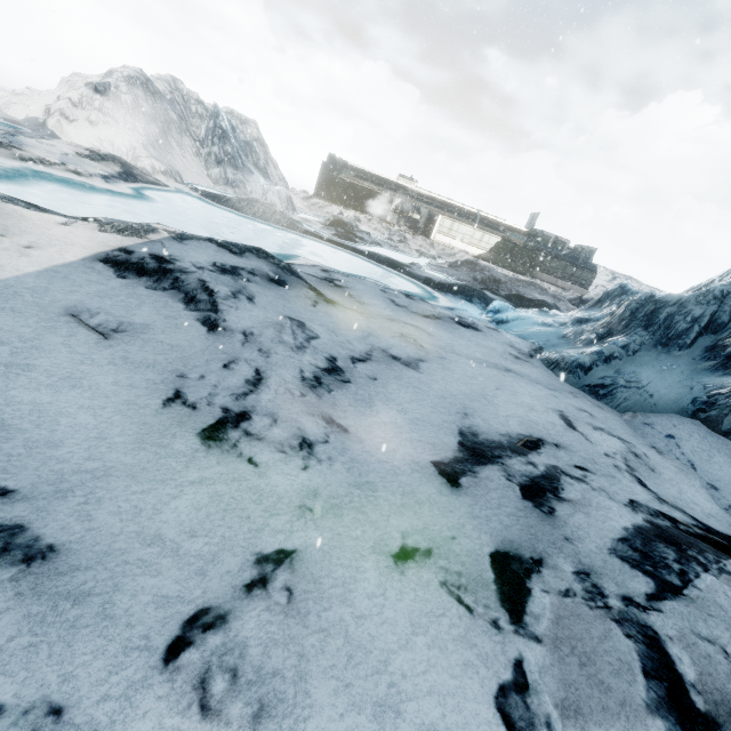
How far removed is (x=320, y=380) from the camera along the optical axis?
5.45 meters

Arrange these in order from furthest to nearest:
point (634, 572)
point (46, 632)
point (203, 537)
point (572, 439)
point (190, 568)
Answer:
point (572, 439)
point (634, 572)
point (203, 537)
point (190, 568)
point (46, 632)

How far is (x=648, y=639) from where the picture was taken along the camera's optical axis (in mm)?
2936

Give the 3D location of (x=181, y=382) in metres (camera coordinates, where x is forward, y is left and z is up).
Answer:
(4.44, 2.24, -0.20)

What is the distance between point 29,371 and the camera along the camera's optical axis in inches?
151

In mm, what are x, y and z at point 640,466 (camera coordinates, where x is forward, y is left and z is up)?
(6441, -4841, -1781)

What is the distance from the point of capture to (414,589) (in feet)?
9.42

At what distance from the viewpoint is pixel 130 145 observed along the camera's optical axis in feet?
66.7

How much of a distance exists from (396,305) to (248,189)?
849 inches

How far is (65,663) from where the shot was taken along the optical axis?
1.86m

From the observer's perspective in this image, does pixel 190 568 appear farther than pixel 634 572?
No

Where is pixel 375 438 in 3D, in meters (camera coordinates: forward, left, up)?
(4.77, -0.13, -0.95)

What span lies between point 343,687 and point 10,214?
28.2 ft

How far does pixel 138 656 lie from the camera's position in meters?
1.97

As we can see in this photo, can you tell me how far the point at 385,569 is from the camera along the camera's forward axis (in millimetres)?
2959

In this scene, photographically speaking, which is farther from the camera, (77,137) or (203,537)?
(77,137)

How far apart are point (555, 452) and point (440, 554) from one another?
3375mm

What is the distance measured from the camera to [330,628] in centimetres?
242

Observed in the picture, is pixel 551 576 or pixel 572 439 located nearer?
pixel 551 576

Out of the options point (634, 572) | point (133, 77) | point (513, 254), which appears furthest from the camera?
point (513, 254)

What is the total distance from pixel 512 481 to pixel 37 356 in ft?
18.8

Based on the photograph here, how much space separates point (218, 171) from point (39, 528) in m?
29.9

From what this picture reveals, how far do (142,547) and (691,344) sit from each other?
13.2m
